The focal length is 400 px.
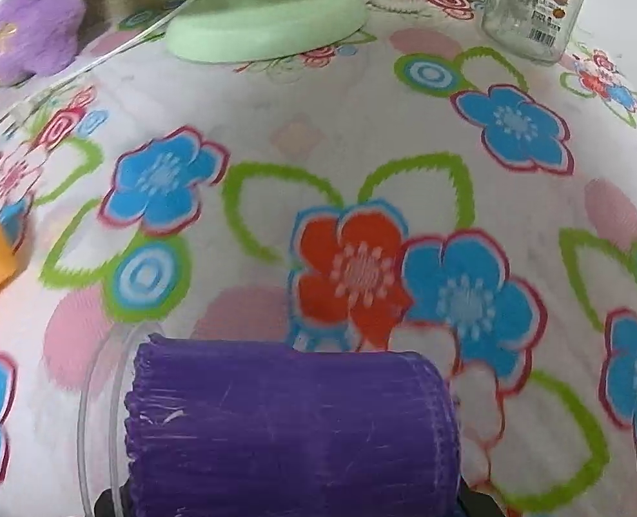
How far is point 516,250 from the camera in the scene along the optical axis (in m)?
0.181

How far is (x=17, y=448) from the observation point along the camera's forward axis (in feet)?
0.456

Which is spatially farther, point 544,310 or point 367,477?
point 544,310

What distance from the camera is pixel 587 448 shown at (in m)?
0.132

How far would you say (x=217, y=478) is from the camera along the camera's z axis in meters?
0.058

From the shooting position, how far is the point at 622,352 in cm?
15.3

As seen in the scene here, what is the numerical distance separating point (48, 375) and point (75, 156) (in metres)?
0.156

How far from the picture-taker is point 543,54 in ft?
0.867

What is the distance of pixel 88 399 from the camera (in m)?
0.151

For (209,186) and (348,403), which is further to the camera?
(209,186)

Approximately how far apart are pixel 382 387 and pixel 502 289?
11.8 centimetres

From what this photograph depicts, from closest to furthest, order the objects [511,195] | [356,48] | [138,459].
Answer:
[138,459], [511,195], [356,48]

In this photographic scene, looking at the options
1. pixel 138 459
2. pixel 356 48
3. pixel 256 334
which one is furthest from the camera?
pixel 356 48

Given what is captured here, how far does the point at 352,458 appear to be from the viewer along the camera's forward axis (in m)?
0.068

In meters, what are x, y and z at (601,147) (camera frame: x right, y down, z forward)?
(0.200, -0.092, 0.225)

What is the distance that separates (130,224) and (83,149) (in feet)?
0.314

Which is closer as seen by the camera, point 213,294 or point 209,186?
point 213,294

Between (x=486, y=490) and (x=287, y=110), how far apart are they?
0.751 ft

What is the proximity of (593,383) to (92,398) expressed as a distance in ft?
0.771

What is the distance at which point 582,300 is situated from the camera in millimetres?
167

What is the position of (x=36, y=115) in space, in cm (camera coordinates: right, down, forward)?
(-24.7, -14.7, 27.8)

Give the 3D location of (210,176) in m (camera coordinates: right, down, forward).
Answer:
(-0.058, -0.047, 0.211)

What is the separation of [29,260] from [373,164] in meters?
0.208
